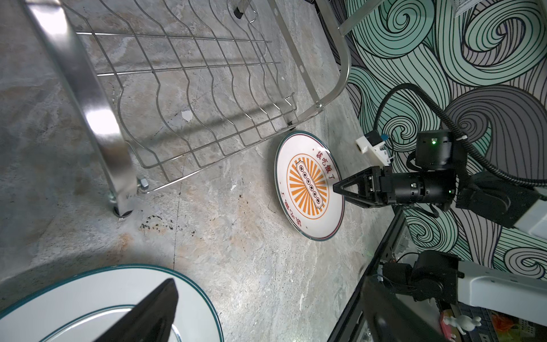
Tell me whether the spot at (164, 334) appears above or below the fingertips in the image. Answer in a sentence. In the image, the spot at (164, 334) is below the fingertips.
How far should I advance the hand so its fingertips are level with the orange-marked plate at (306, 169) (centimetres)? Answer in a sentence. The remaining forward travel before the fingers are even with the orange-marked plate at (306, 169) is 29.7 centimetres.
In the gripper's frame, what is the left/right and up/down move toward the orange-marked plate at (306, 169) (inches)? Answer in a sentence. Aligning the claw with the orange-marked plate at (306, 169) in the gripper's own frame takes 3.1 inches right and 3.1 inches down.
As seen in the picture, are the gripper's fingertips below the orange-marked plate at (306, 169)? Yes.
